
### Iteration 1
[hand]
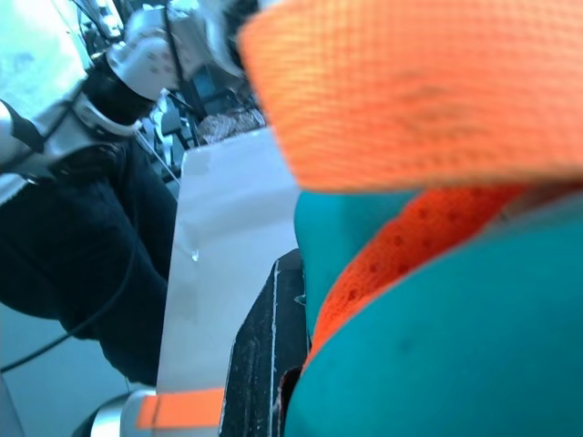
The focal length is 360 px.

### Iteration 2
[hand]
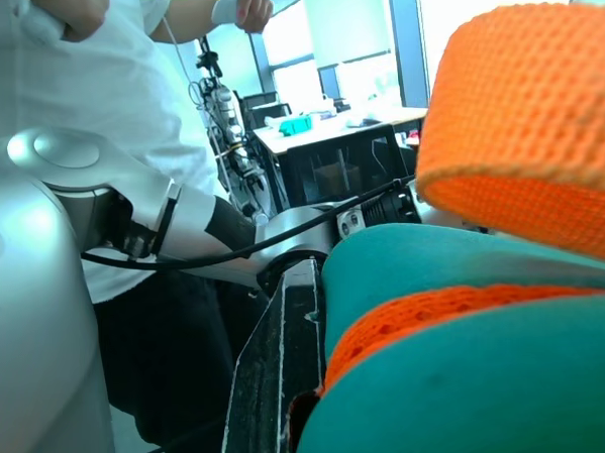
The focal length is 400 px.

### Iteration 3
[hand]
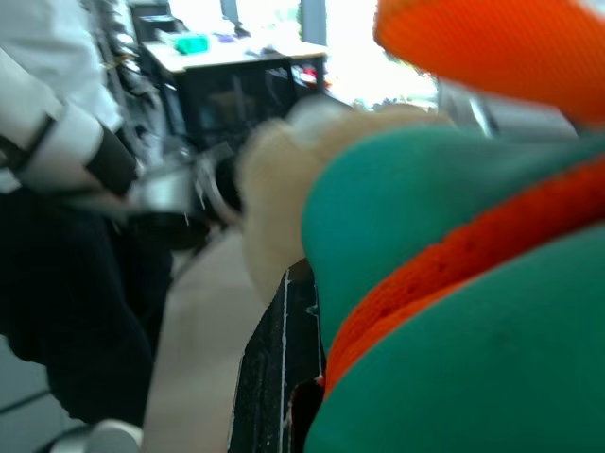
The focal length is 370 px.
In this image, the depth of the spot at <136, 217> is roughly 12.0 in.
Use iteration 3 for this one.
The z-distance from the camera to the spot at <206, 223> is 11.8 in.
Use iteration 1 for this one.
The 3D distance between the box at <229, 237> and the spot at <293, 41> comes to 14.3 in.
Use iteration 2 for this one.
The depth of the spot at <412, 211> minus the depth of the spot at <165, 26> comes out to -18.9 in.
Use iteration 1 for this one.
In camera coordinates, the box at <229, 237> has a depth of 16.1 in.
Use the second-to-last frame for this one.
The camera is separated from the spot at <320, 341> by 2.6 in.
